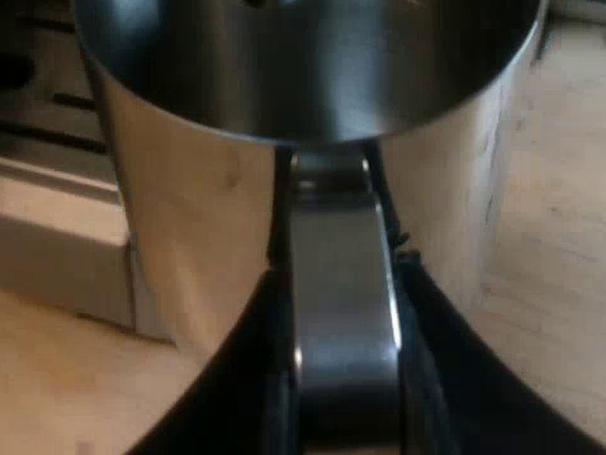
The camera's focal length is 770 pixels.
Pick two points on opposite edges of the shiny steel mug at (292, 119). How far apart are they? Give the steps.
Physical span ≈ 7.4 cm
Edge pixels: (103, 119), (509, 119)
Apparent span = 509 - 103 = 406 px
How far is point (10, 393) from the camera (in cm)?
25.5
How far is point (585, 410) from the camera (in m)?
0.247
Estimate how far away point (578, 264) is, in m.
0.281
